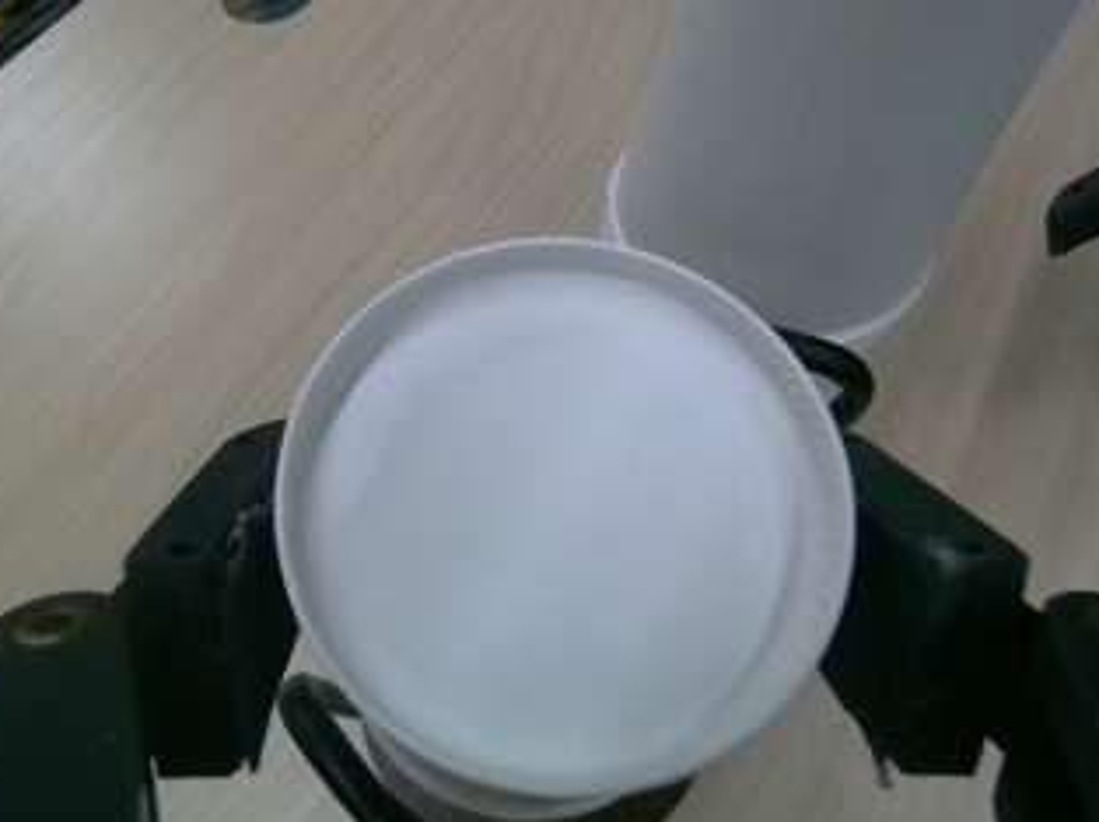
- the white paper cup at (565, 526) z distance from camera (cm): 7.5
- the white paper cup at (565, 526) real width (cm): 5.5
